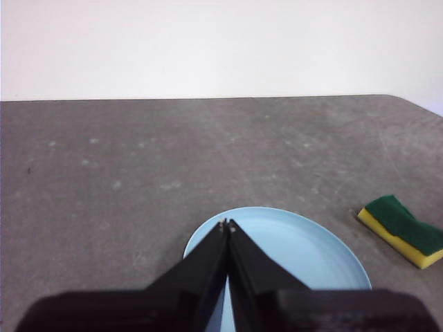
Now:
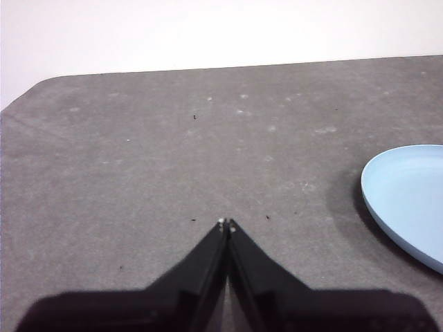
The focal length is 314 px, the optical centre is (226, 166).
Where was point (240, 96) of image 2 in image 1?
[90, 140]
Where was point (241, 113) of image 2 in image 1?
[87, 165]
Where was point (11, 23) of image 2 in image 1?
out of view
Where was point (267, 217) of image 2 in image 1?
hidden
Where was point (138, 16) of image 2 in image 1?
out of view
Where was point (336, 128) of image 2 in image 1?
[180, 183]
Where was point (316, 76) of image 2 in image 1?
[174, 117]
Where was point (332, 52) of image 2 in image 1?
[192, 90]
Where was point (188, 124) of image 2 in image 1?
[19, 182]
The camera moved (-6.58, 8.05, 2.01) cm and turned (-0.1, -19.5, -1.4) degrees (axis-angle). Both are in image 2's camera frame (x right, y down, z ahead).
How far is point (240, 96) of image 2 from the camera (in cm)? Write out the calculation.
Same point in image 1: (90, 140)
Lens distortion: small
Corrected for the turn = (90, 140) rotated by (0.1, 19.5, 1.4) degrees = (205, 140)
Disparity in y = 140 − 96 = 44 px
Pixels from centre = 140 − 166 = -26 px
Depth = (focal length × move down − pixels from centre × move ahead) ÷ disparity = (314 × 8.05 − (-26) × 2.01) ÷ 44 = (2527.7 − (-52.26)) ÷ 44 = 2579.96 ÷ 44 = 58.6 cm
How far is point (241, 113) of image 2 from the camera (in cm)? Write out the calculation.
Same point in image 1: (87, 165)
Lens distortion: small
Corrected for the turn = (87, 165) rotated by (0.1, 19.5, 1.4) degrees = (202, 163)
Disparity in y = 163 − 113 = 50 px
Pixels from centre = 163 − 166 = -3 px
Depth = (focal length × move down − pixels from centre × move ahead) ÷ disparity = (314 × 8.05 − (-3) × 2.01) ÷ 50 = (2527.7 − (-6.03)) ÷ 50 = 2533.73 ÷ 50 = 50.7 cm
